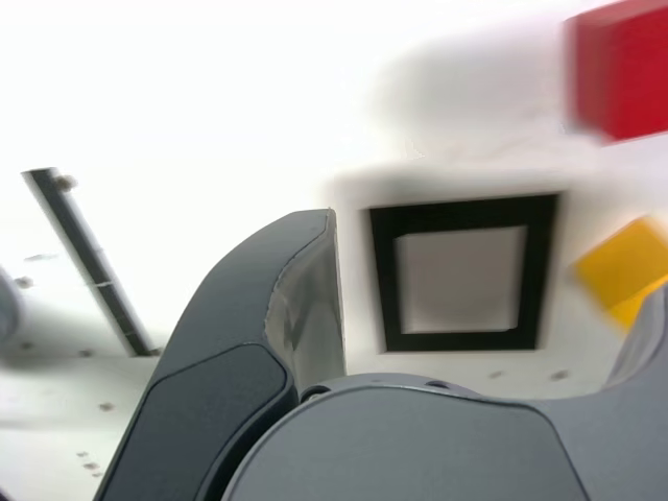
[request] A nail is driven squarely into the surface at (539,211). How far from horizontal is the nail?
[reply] 90 degrees
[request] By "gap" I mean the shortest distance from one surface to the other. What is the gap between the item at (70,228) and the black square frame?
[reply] 17.2 cm
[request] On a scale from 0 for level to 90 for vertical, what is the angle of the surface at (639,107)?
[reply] 4 degrees
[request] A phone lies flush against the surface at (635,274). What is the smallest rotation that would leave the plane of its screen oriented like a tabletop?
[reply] 78 degrees
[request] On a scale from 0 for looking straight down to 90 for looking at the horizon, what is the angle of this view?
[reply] 33 degrees
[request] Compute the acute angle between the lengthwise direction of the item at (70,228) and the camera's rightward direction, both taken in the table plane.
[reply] 80 degrees
